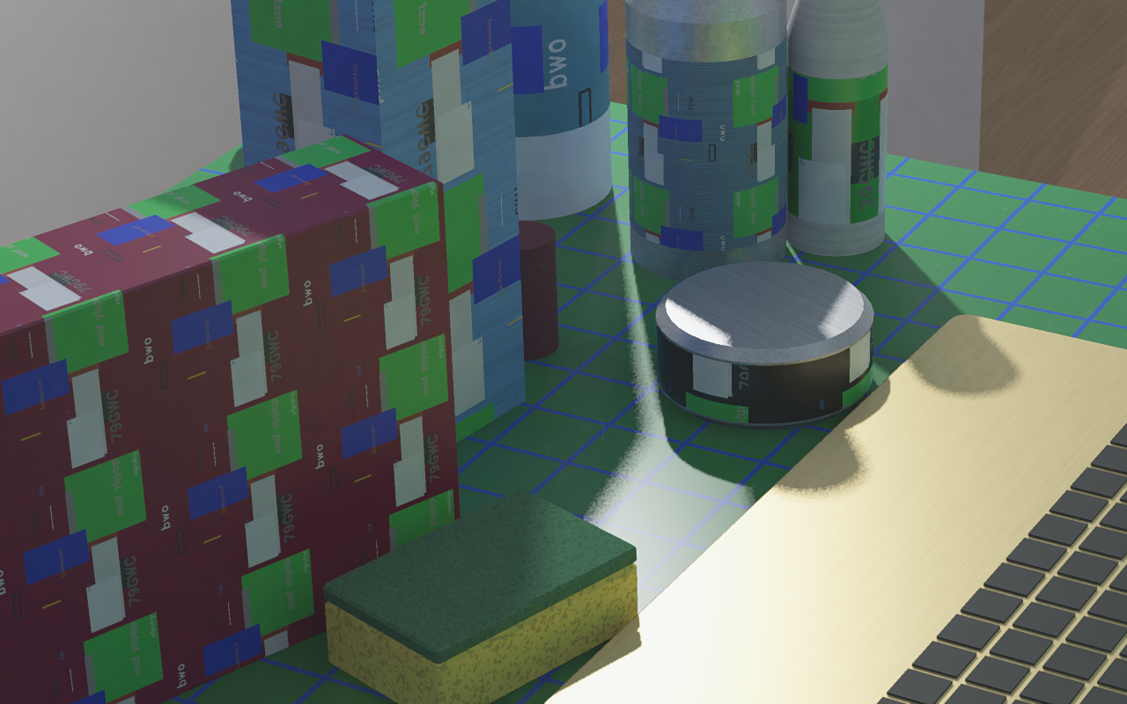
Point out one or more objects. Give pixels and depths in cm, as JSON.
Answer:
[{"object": "sponge", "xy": [482, 604], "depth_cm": 101.7}]

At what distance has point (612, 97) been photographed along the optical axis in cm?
354.1

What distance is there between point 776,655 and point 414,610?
12.1 centimetres

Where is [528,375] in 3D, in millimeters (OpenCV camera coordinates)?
(-14, 9, 1230)

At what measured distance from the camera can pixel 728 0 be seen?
4.094 ft

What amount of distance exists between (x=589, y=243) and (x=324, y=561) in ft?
1.061

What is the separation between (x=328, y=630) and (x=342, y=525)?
0.038 metres

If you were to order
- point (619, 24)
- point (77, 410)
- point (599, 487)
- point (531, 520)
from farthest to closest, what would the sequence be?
point (619, 24) → point (599, 487) → point (531, 520) → point (77, 410)

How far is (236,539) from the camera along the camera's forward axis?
1.023m

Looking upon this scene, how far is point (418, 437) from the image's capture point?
1060 millimetres

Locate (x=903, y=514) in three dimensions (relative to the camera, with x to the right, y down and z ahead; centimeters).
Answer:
(12.1, 5.8, 110.0)

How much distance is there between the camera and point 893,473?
1.126 m

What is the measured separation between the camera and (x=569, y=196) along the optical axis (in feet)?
4.465

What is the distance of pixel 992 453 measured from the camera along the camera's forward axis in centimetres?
113.7

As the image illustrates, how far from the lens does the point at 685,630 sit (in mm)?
1036

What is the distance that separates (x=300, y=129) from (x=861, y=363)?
23.6 cm

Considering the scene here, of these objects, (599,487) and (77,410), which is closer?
(77,410)

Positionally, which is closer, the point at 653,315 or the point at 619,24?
the point at 653,315
